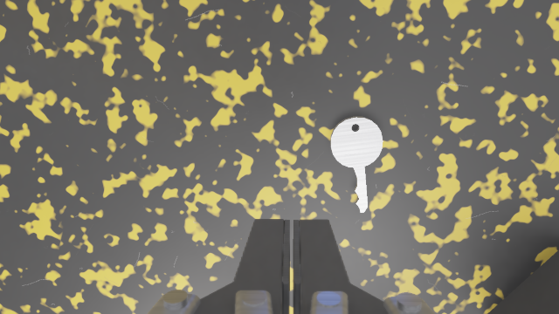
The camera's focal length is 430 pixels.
pixel (500, 134) horizontal offset from tool tip: 0.11 metres to the right
jaws-to-key located at (357, 150) translation: 0.03 metres to the right; 0.00 metres up; 0.10 metres forward
gap fingertips pixel (47, 24): 0.17 metres
pixel (548, 133) separation from fingertips: 0.17 metres
lens-to-pixel (500, 134) distance: 0.22 metres
